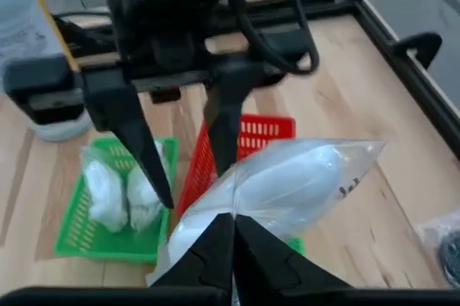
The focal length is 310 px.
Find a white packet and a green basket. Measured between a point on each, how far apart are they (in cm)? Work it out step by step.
White packet: pixel (102, 178), depth ~ 33.2 cm
Green basket: pixel (85, 241), depth ~ 35.6 cm
Difference across the image ~ 7.8 cm
Depth difference = 35.6 - 33.2 = 2.4 cm
Distance = sqrt(difference across the image**2 + depth difference**2) = sqrt(7.8**2 + 2.4**2) = 8.2 cm
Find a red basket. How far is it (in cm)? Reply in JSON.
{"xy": [263, 128], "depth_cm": 39.5}
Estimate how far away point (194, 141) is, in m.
0.447
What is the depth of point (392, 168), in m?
0.389
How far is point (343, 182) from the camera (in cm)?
13.7
